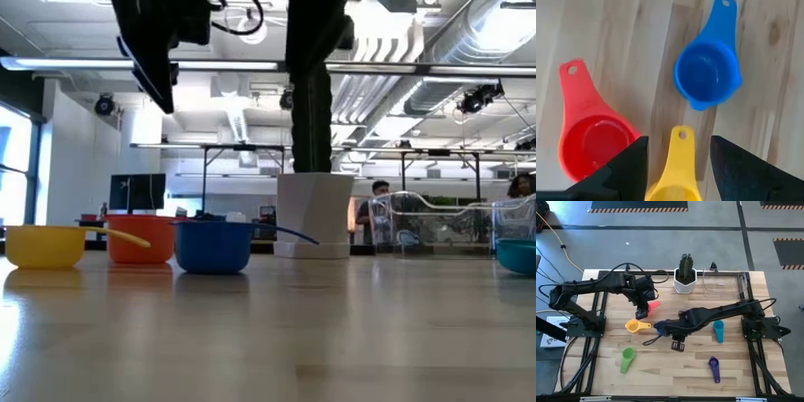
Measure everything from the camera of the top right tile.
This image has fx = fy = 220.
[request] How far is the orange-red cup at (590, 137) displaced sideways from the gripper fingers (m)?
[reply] left by 0.099
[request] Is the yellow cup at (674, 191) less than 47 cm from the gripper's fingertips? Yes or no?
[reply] Yes.
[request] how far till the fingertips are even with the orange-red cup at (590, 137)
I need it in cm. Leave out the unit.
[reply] 14.2
